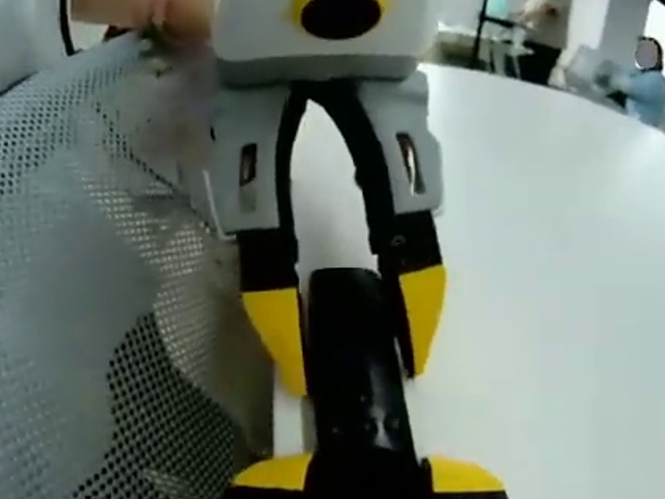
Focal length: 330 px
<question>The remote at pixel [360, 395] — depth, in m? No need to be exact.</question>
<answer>The remote at pixel [360, 395] sits about 0.11 meters away.</answer>
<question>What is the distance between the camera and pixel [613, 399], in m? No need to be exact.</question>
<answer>Somewhere near 0.12 meters.</answer>
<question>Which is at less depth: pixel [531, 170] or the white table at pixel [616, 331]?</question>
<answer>The white table at pixel [616, 331] sits closer.</answer>
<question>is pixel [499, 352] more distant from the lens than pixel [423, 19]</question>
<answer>Yes</answer>
